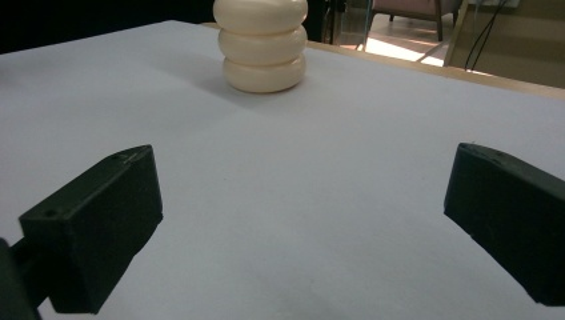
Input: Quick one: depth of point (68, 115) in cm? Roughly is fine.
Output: 31
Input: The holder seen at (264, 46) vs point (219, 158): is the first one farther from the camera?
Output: Yes.
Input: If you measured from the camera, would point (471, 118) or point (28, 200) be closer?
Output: point (28, 200)
